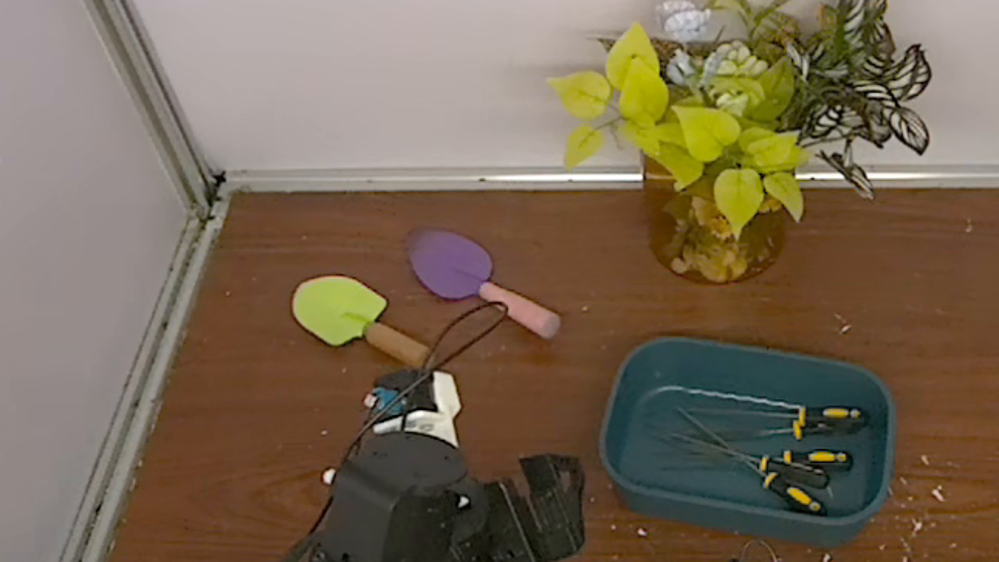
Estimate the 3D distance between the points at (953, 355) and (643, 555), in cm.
36.5
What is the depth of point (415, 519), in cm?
59.1
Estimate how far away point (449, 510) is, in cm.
60.3
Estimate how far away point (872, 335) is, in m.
1.111
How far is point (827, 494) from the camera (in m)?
0.989
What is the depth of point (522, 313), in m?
1.105
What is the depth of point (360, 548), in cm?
58.2
